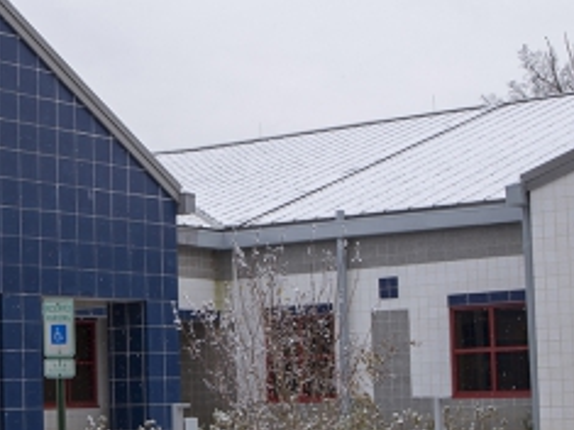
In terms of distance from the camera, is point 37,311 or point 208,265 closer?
point 37,311

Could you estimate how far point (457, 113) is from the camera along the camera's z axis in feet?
125

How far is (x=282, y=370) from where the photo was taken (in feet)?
52.2

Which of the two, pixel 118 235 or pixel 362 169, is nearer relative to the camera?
pixel 118 235

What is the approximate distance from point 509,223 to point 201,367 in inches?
296

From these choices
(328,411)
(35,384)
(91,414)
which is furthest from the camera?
(91,414)

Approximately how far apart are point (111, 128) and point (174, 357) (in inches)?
160

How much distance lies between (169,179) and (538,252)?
6430 mm

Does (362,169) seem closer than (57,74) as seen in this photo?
No

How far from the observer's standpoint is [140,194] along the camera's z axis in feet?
85.2

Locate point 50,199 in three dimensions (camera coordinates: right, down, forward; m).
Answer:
(-3.70, -0.25, 24.10)

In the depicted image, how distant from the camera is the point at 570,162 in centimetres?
2659

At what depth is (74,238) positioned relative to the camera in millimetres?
24526

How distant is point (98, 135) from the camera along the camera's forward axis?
25129 mm

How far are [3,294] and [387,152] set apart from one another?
47.5ft

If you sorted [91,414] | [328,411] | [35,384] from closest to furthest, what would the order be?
[328,411] < [35,384] < [91,414]

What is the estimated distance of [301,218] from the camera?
31.2m

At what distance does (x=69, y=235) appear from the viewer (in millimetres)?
24443

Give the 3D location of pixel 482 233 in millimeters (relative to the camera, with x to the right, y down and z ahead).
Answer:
(3566, 339, 28841)

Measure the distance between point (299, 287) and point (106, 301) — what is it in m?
5.95

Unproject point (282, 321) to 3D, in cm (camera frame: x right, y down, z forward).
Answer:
(-6, 119, 1739)

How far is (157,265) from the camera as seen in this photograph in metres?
26.2

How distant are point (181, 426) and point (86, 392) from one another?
948 centimetres
